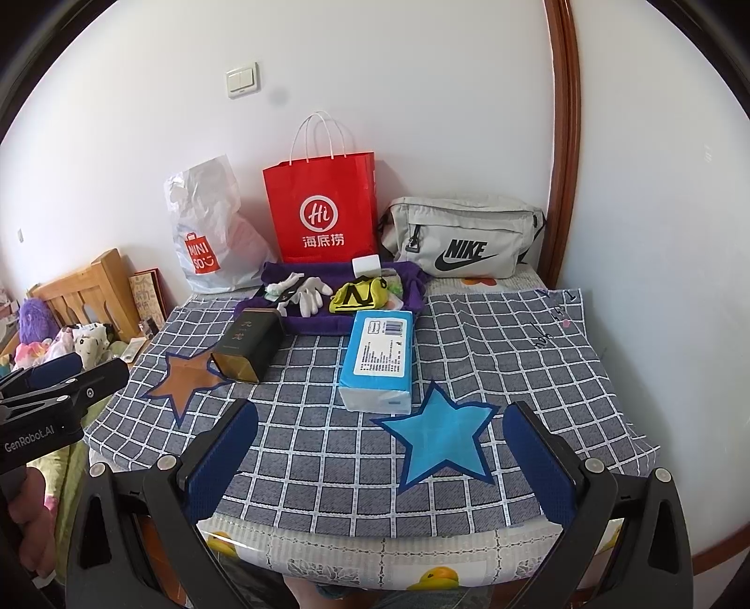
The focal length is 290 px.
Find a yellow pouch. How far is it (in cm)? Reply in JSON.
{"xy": [363, 294], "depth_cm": 54.6}
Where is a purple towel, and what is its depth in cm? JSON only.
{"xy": [329, 324], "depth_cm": 48.6}
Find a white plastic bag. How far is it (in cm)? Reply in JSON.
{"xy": [222, 254], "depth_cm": 55.3}
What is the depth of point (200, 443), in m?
0.072
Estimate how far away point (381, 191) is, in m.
0.669
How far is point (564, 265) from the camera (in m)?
0.682
